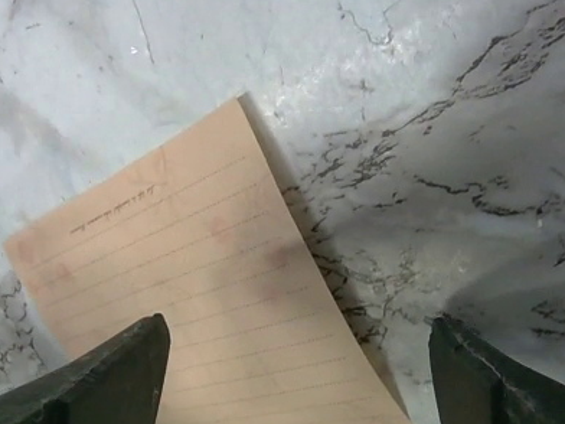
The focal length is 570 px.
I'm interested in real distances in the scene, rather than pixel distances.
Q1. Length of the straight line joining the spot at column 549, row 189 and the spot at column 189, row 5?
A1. My estimate is 10.1 centimeters.

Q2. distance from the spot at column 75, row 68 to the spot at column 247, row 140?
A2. The distance is about 6.5 centimeters.

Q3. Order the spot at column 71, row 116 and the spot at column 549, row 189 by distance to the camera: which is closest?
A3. Pretty sure it's the spot at column 549, row 189.

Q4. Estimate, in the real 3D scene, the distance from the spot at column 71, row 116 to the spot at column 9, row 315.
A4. They're about 12.3 centimeters apart.

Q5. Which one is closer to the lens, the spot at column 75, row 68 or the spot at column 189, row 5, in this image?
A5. The spot at column 189, row 5, I think.

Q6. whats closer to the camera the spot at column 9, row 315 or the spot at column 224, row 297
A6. The spot at column 224, row 297 sits closer.

